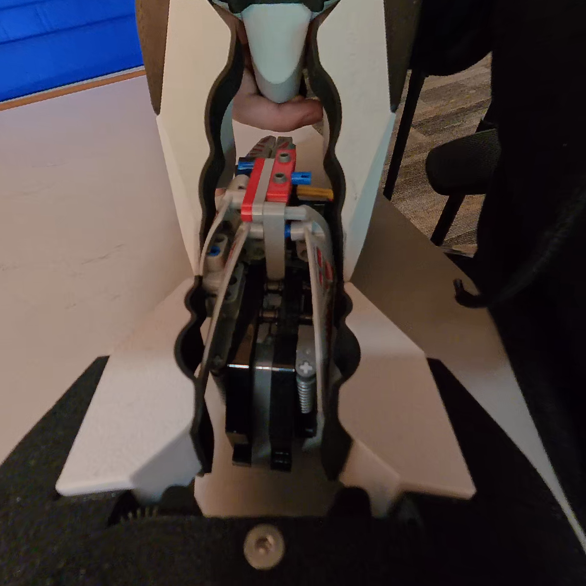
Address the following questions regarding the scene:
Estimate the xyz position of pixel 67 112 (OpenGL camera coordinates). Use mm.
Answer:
(-257, 202, -374)

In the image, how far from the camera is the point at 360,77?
0.129 m

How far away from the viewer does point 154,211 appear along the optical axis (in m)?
0.267

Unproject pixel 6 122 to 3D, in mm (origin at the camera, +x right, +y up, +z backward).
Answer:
(-323, 189, -364)

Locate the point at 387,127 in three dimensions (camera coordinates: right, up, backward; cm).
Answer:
(3.4, 6.0, -13.1)

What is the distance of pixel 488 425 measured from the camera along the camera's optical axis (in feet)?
0.246

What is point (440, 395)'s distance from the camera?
8.2cm

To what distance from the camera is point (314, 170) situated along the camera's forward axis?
29.7 centimetres

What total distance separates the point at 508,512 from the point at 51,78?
57.0cm

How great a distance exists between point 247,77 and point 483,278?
0.590ft

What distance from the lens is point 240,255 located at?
0.455 feet

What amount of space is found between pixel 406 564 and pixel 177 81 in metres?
0.154

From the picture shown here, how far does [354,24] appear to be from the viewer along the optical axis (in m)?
0.128

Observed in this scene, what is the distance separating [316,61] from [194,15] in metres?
0.048

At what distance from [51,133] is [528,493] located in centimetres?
46.0

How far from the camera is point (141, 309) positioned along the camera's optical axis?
207mm

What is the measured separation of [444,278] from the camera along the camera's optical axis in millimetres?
222
